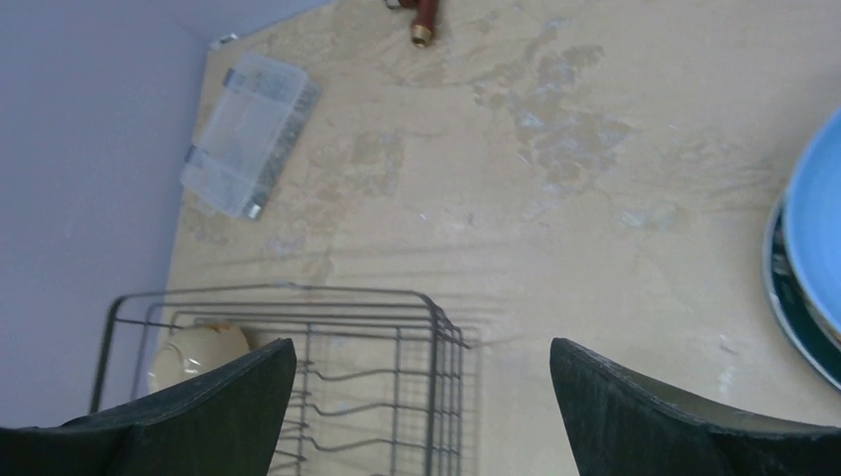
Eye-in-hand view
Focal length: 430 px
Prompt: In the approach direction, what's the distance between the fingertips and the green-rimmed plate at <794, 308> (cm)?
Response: About 8.0 centimeters

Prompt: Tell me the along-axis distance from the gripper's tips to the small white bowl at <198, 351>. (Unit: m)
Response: About 0.176 meters

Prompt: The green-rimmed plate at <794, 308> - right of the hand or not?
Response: Yes

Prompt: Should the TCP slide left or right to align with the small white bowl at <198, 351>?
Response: Left

